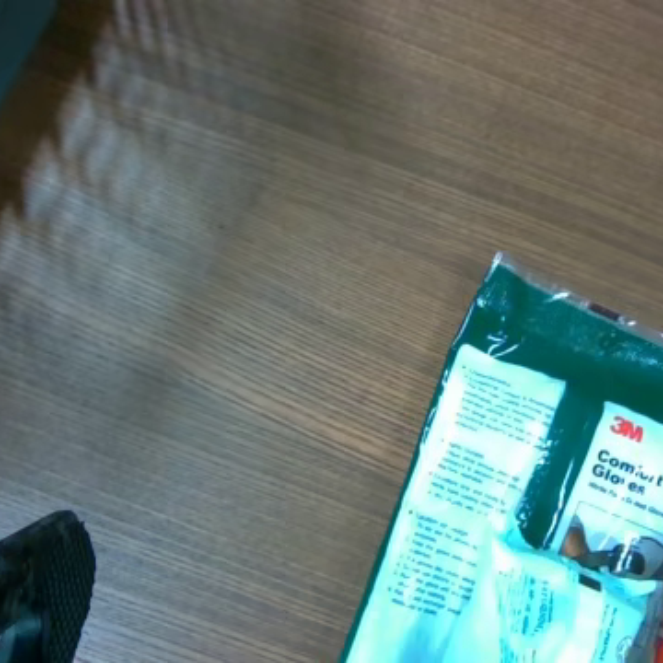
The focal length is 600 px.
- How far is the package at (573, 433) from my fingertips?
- about 7.5 inches
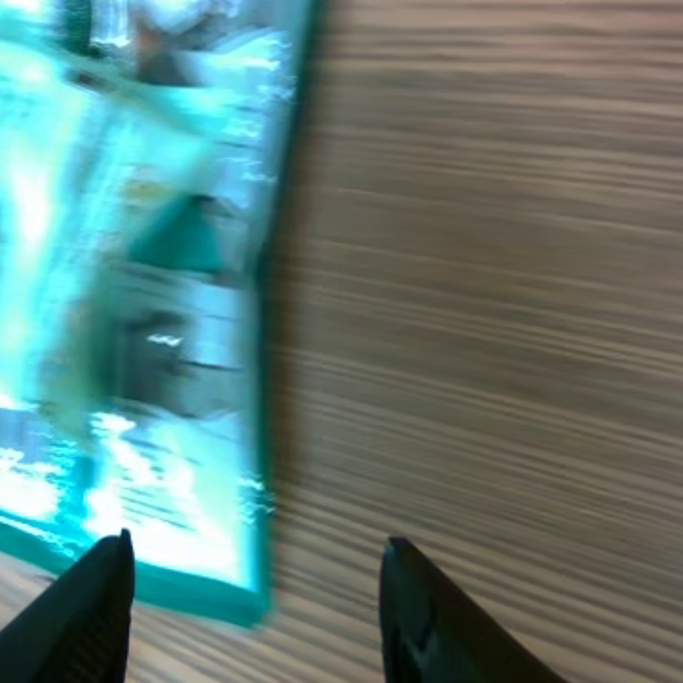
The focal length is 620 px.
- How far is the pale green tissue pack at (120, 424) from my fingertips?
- about 4.9 inches
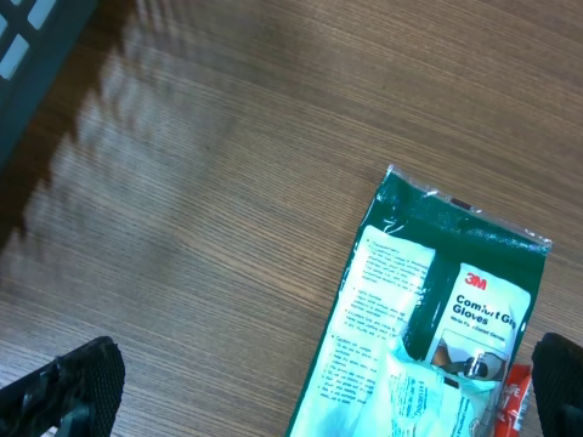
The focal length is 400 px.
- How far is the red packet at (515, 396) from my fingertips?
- about 8.6 inches
